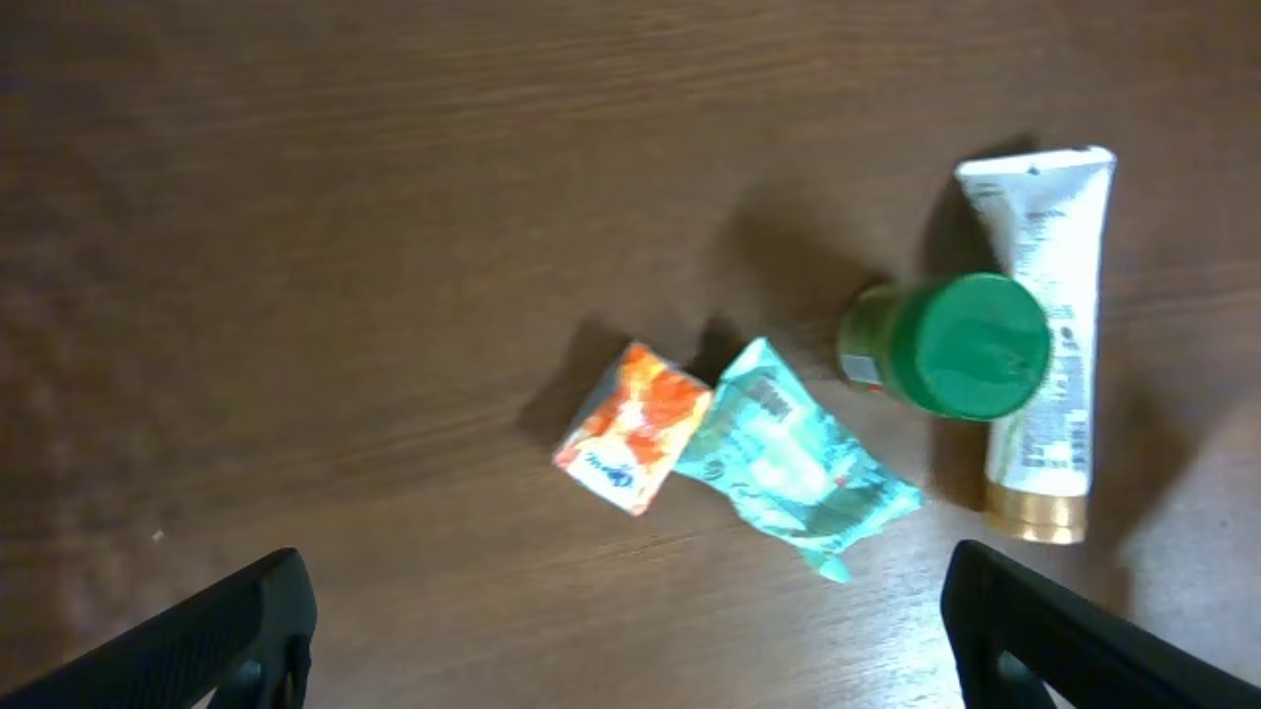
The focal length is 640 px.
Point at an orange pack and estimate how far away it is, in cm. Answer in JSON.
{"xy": [645, 406], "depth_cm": 31.8}
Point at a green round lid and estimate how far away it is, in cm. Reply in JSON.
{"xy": [970, 357], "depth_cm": 28.3}
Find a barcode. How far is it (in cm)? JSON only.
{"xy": [763, 392], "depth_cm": 32.9}
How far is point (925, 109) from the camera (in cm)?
36.5
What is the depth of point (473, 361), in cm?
33.7
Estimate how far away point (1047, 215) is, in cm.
34.0
